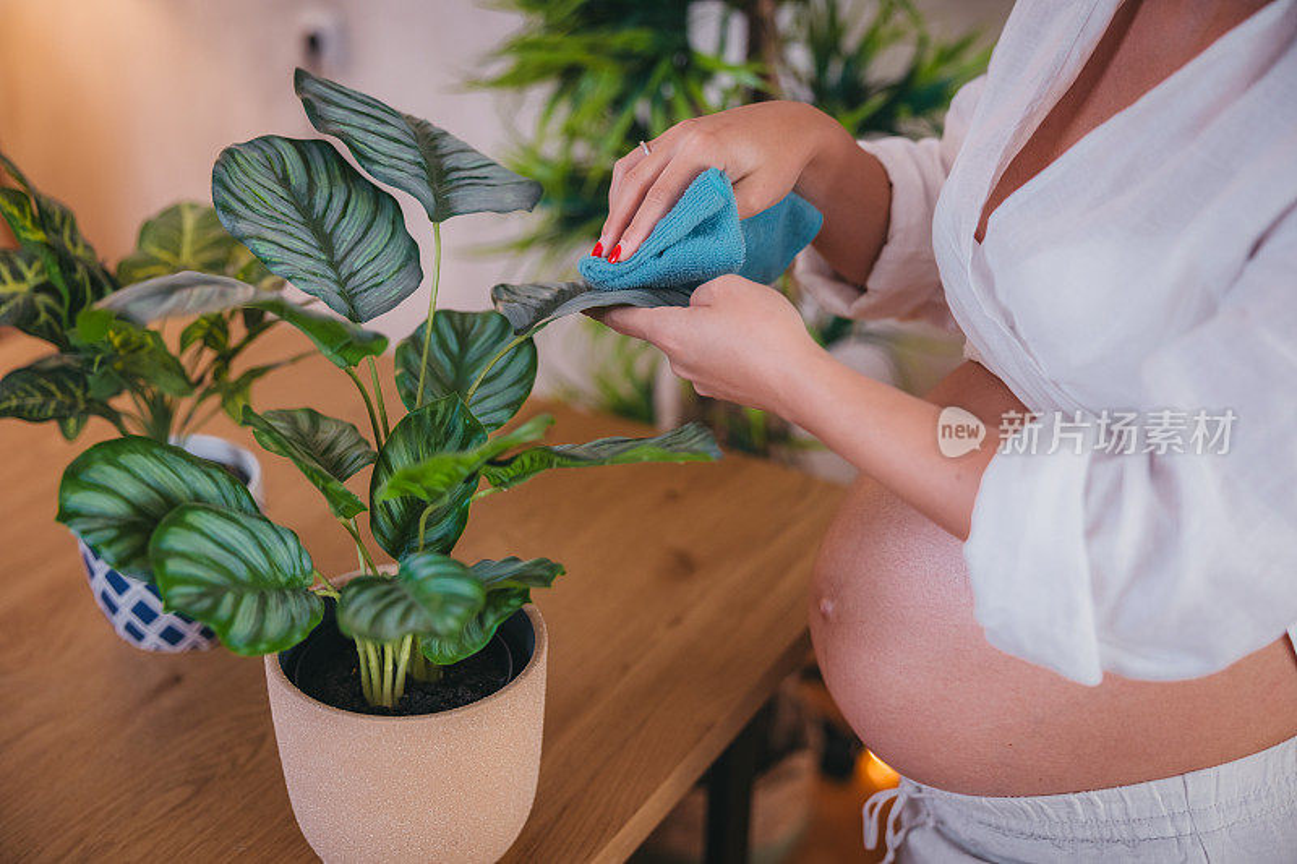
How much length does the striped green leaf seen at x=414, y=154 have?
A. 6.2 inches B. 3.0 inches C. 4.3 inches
A
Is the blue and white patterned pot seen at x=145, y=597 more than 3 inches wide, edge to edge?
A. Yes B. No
A
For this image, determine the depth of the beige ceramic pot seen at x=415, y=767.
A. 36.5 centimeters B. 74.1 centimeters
B
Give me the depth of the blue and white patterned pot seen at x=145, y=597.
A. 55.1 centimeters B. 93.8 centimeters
B
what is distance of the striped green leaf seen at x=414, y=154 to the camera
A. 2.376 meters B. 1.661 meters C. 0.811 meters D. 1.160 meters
C
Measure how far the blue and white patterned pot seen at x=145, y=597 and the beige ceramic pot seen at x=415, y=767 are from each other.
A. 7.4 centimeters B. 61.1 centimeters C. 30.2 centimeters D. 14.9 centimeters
C
